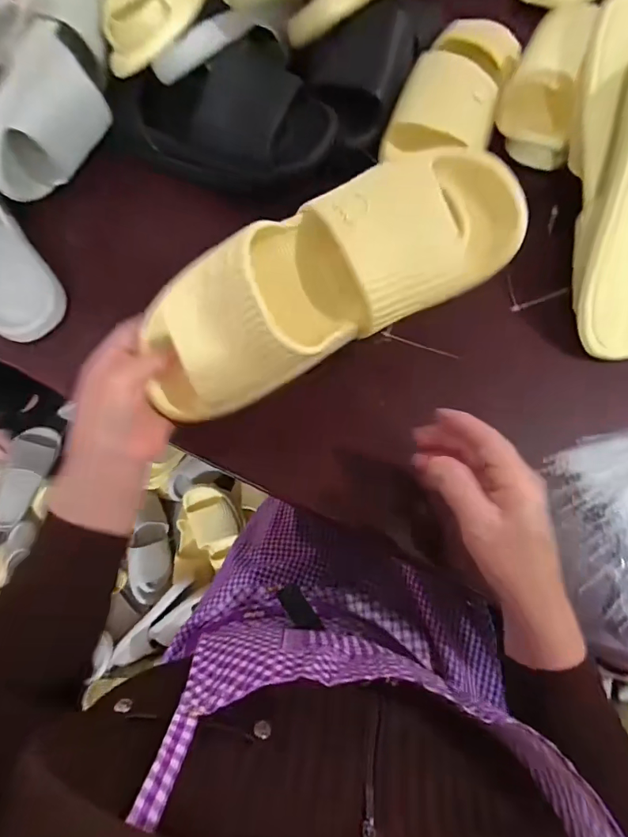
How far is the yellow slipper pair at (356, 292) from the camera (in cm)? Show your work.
Edges: (147, 387), (521, 190)
Real span ≈ 29.5 cm
Span in the image = √((521 - 147)² + (387 - 190)²) = 423 px
Focal length ≈ 440 px
Depth = focal length × real span / span in the image = 440 × 29.5 / 423 = 30.7 cm
